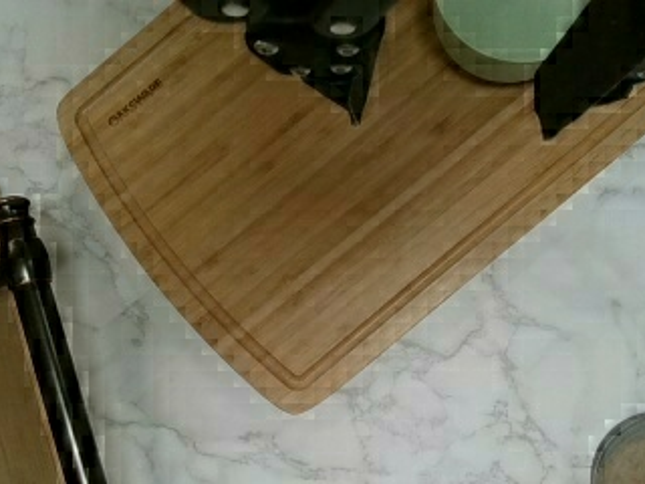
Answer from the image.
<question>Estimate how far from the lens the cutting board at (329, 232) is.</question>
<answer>44.1cm</answer>
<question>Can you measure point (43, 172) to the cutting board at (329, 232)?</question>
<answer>22.7cm</answer>
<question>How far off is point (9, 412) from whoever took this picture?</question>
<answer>40.3cm</answer>
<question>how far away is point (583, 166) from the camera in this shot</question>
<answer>43.1cm</answer>
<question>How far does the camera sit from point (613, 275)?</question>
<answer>43.5cm</answer>
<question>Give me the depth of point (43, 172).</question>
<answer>48.0cm</answer>
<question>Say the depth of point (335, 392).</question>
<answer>44.5cm</answer>
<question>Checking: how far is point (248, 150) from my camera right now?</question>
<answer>45.4cm</answer>
